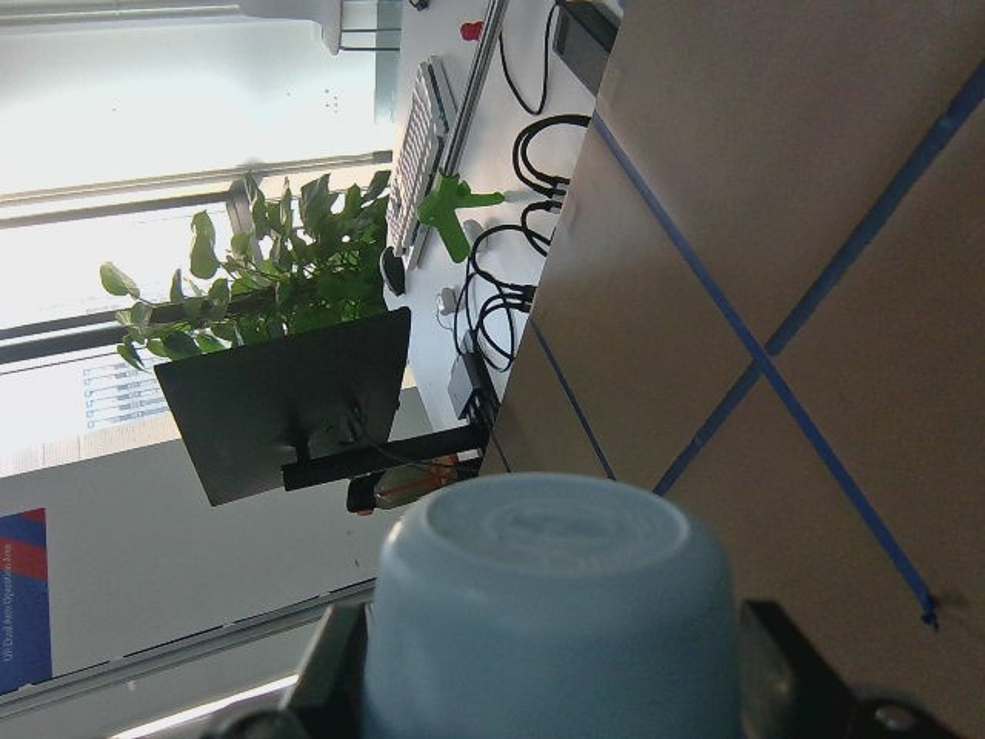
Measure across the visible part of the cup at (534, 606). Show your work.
Actual size ≈ 6.8 cm
Edges: (373, 606), (733, 606)
Size in the image = 733 − 373 = 360 px
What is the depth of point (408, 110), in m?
1.176
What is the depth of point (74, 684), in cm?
111.0
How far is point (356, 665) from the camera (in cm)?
13.7
